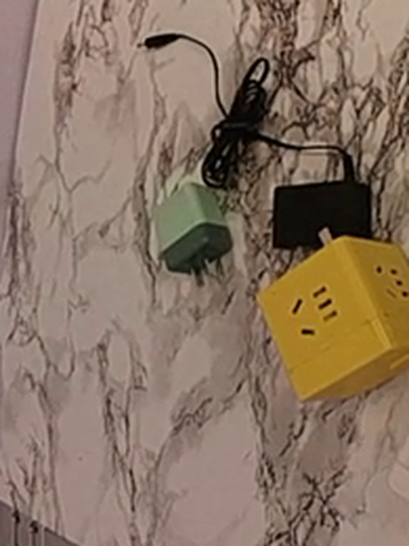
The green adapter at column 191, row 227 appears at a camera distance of 43.1 cm.
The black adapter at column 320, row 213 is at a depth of 37.2 cm.
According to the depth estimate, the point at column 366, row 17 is 38.5 cm from the camera.
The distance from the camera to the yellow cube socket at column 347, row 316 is 31.6 cm.
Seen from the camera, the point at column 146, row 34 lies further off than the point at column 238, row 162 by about 7.7 cm.
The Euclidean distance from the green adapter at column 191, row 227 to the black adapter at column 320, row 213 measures 9.0 cm.
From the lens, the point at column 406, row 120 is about 36.4 cm away.
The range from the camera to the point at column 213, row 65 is 46.8 cm.
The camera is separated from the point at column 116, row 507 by 50.3 cm.
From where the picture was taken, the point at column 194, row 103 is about 47.9 cm away.
